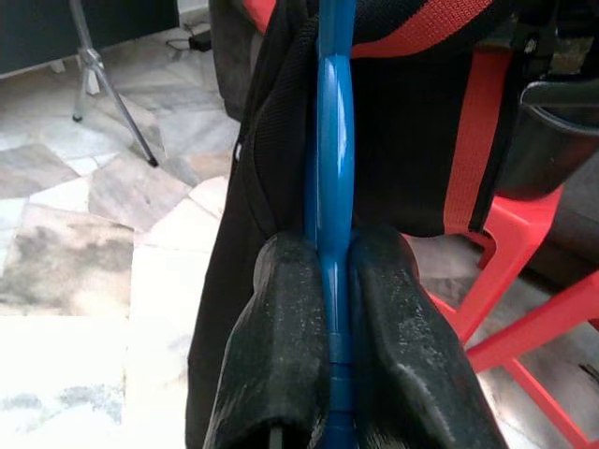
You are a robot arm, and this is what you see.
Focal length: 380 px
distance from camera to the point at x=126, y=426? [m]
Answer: Looks like 0.768 metres.
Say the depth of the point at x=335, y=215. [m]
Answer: Depth: 0.085 metres.
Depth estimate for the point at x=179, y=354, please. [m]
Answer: I'd estimate 0.877 metres.
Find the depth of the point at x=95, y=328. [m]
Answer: 0.882 metres or so.
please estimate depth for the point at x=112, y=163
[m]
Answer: Around 1.225 metres.
